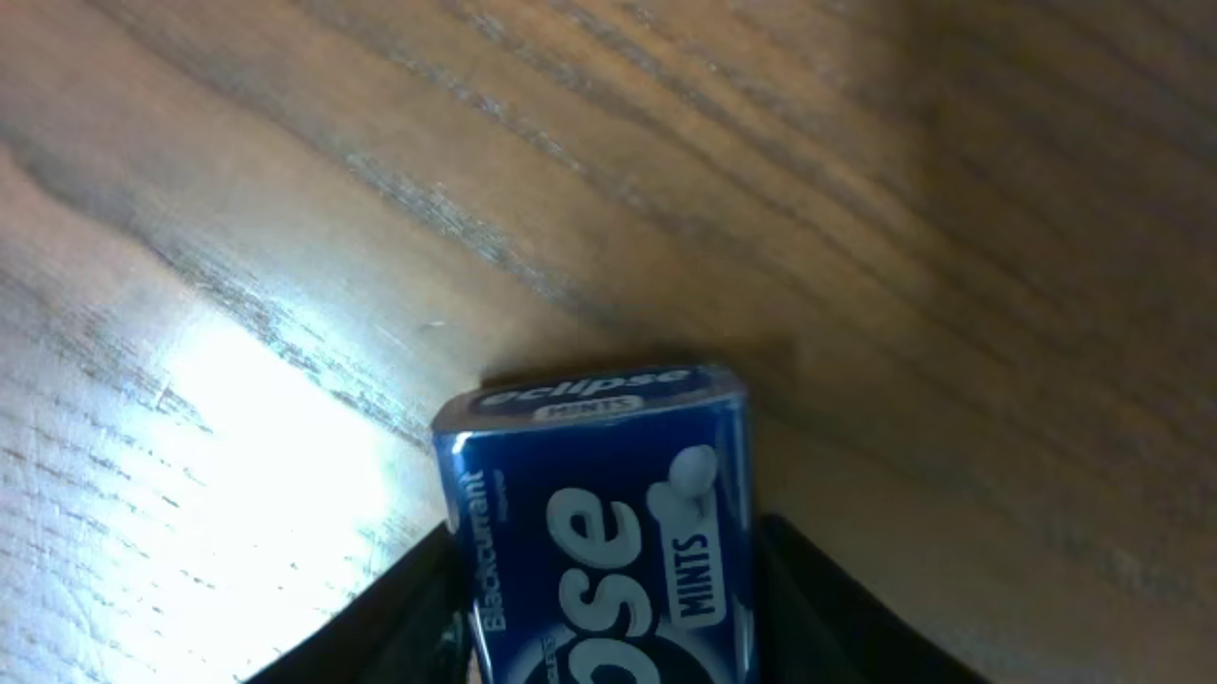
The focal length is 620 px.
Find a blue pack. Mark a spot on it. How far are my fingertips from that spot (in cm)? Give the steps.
Where the fingertips would meet: pixel (601, 565), depth: about 9.5 cm
Blue pack: pixel (598, 462), depth: about 7.6 cm
Forward = object depth - fingertip depth = 7.6 - 9.5 = -1.9 cm
Right of the fingertips: about 0.0 cm
Down from the fingertips: about -2.0 cm
Straight-line distance = sqrt(forward^2 + right^2 + down^2) = sqrt((-1.9)^2 + 0.0^2 + (-2.0)^2) = 2.8 cm
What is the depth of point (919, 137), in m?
0.09
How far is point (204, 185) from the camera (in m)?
0.09
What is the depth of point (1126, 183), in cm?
9.3
